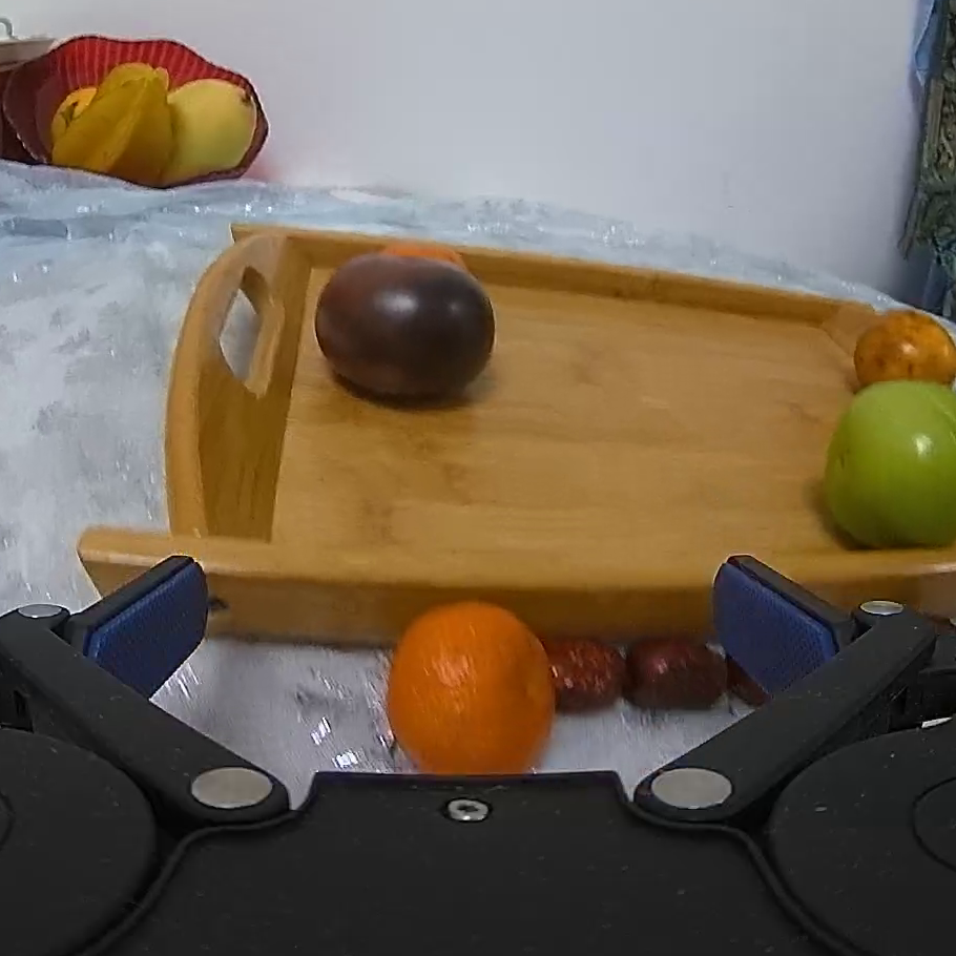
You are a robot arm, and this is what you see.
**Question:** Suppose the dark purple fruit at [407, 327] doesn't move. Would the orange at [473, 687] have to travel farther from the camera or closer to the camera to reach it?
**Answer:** farther

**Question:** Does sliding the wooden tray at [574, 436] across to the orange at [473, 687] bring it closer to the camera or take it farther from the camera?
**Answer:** closer

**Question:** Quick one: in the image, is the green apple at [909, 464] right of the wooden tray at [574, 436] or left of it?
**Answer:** right

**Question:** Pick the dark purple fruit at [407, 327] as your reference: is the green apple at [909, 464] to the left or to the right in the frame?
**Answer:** right

